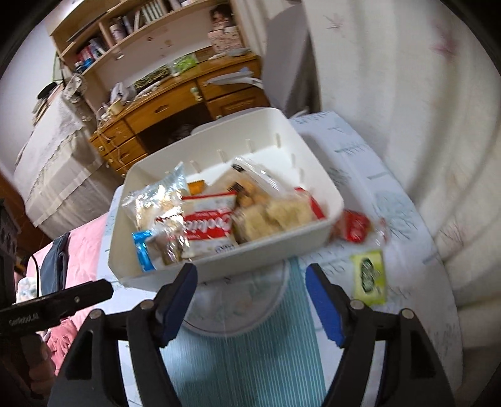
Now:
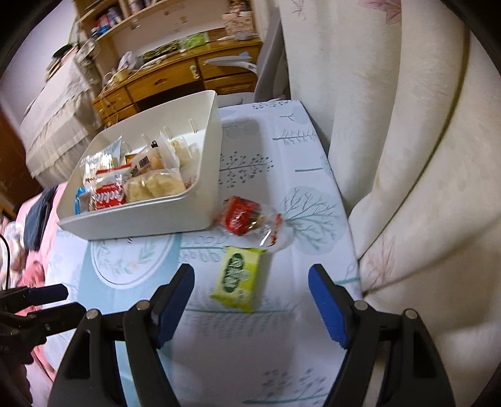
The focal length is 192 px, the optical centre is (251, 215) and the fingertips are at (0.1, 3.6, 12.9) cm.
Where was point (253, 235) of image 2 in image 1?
[369, 240]
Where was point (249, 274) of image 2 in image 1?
[379, 272]
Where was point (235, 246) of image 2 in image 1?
[359, 254]
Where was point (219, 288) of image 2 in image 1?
[361, 293]
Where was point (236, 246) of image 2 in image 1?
[359, 253]
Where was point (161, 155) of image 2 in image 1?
[254, 179]
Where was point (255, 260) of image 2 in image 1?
[379, 260]
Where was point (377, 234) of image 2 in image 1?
[450, 215]
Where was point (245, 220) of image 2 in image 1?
[364, 228]
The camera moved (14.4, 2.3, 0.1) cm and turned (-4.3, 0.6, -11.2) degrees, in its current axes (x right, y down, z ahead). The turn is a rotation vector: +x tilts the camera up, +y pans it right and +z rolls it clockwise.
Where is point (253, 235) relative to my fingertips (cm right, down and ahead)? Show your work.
Match in image 1: (369, 240)
Lens distortion: too large to triangulate
Estimated depth ~ 22.0 cm
Right of the camera = (x - centre x) * depth / focal length = (253 - 251) * 22.0 / 192 = 0.2 cm
Down from the camera = (y - centre y) * depth / focal length = (235 - 215) * 22.0 / 192 = 2.3 cm
From the fingertips = (right, down, depth) - fingertips = (0.2, 2.3, 22.0) - (0.1, 3.6, 12.9) = (0.1, -1.3, 9.1) cm
Between the fingers? no
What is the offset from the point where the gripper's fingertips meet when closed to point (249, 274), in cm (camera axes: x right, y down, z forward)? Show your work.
Match in image 1: (379, 272)
Lens distortion: too large to triangulate
Estimated depth ~ 19.9 cm
Right of the camera ~ -0.2 cm
Down from the camera ~ 6.3 cm
From the fingertips = (right, down, depth) - fingertips = (-0.2, 6.3, 19.9) - (0.1, 3.6, 12.9) = (-0.3, 2.7, 7.0) cm
Between the fingers? no
